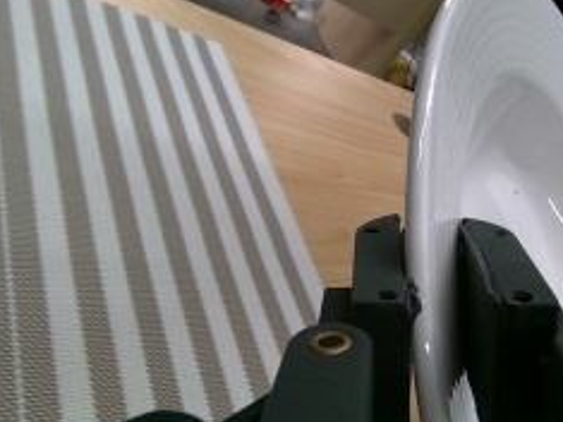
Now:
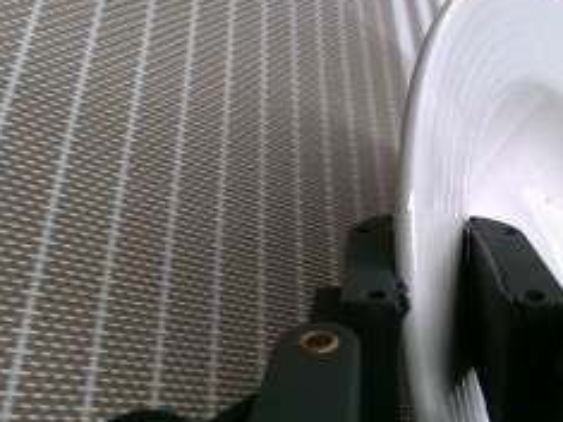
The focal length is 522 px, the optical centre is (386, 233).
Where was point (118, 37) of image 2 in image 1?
out of view
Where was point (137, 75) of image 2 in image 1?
out of view
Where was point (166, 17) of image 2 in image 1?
out of view
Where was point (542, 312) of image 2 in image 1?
on the gripper
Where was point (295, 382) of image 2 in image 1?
on the gripper
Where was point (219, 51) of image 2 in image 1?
out of view
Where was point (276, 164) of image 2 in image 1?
out of view
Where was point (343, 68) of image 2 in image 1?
out of view
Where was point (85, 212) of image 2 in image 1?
out of view
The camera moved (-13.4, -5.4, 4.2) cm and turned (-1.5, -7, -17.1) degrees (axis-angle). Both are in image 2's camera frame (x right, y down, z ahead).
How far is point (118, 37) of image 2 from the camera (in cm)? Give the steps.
In image 1: out of view, so can't triangulate
Estimated depth ≈ 13.9 cm
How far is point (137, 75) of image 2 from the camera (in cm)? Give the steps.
In image 1: out of view, so can't triangulate
Estimated depth ≈ 13.9 cm
